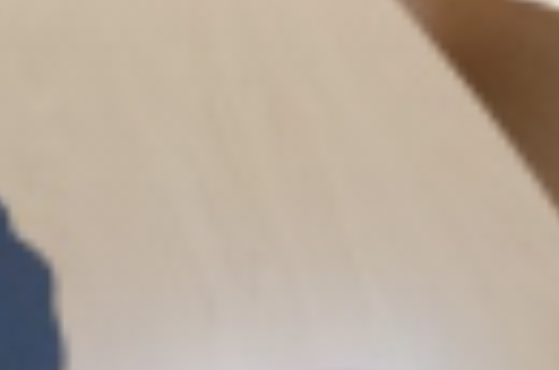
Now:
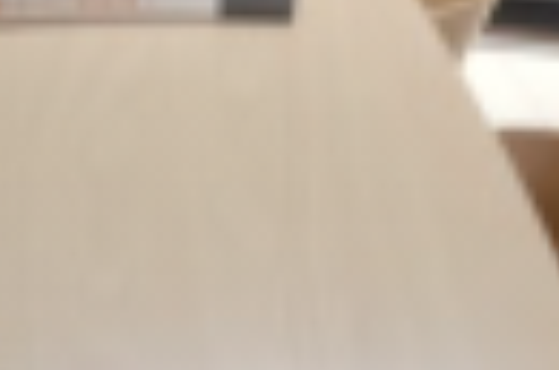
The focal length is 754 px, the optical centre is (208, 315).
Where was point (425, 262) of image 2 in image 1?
[325, 68]
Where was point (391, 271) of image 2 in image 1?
[295, 76]
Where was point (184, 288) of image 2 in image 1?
[112, 103]
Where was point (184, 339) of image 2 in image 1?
[116, 137]
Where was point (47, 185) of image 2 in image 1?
out of view
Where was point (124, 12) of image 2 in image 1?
out of view
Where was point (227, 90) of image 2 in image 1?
out of view
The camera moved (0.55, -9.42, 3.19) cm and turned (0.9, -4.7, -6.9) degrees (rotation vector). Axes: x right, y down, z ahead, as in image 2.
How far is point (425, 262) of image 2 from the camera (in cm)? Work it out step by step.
Same point in image 1: (325, 68)
Lens distortion: too large to triangulate
Depth ≈ 36.5 cm
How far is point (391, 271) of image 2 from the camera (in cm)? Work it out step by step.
Same point in image 1: (295, 76)
Lens distortion: too large to triangulate
Depth ≈ 36.0 cm
